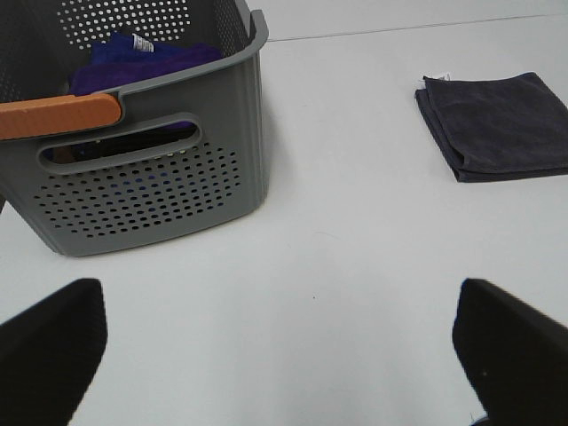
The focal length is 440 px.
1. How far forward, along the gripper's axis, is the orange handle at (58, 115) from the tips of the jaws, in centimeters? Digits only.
18.7
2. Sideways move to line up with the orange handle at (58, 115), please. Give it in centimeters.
left: 14.3
